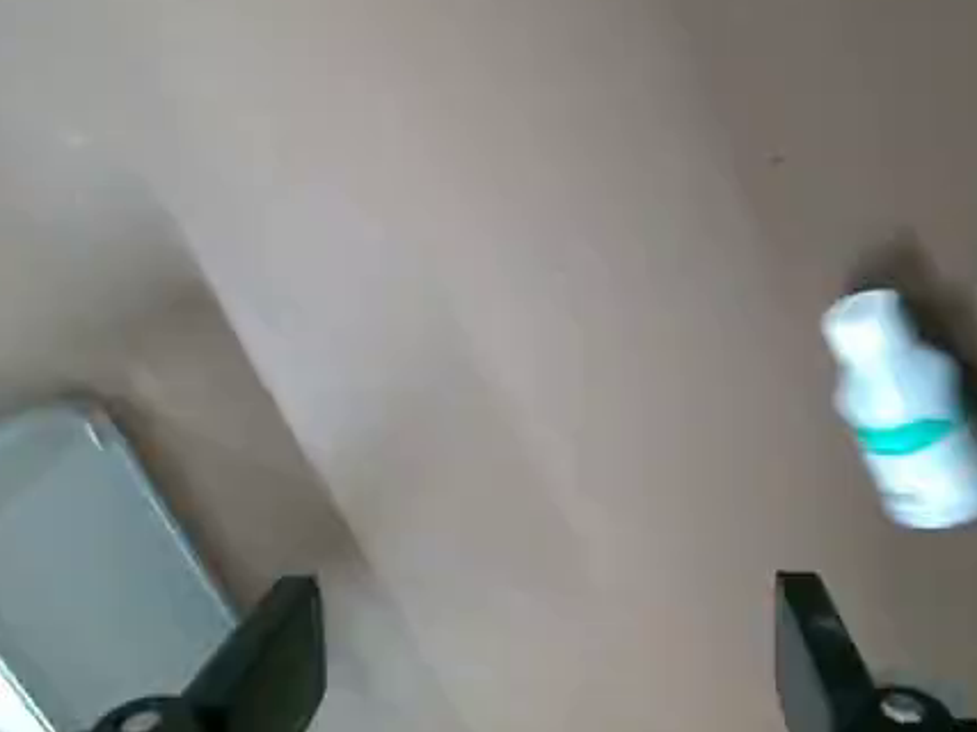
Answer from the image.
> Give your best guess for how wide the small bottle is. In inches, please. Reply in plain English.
That'd be about 1.7 inches.
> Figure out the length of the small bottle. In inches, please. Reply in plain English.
Approximately 4.2 inches.
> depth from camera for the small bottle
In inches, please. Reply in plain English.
Somewhere near 14.0 inches.
